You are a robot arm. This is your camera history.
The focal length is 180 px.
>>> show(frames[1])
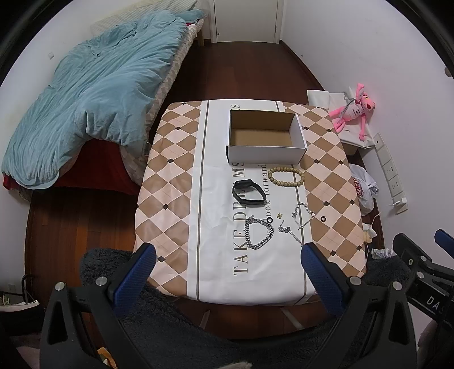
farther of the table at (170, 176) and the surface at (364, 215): the surface at (364, 215)
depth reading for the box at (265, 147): 0.37 m
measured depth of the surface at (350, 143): 0.77 m
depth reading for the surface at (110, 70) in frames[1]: 0.55 m
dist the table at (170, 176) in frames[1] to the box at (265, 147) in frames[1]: 0.24 m
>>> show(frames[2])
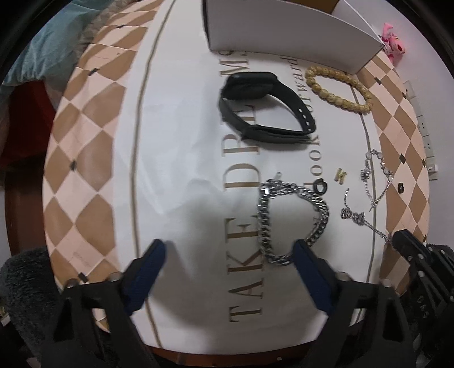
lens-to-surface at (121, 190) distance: 0.13 m
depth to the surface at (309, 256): 0.09 m
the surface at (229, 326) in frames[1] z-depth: 0.63 m
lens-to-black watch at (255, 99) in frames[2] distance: 0.13 m
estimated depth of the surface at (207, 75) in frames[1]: 1.33 m
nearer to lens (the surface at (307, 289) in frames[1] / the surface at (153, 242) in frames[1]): the surface at (307, 289) in frames[1]
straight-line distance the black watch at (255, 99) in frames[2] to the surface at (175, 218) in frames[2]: 0.12 m
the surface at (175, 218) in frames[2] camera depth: 0.13 m
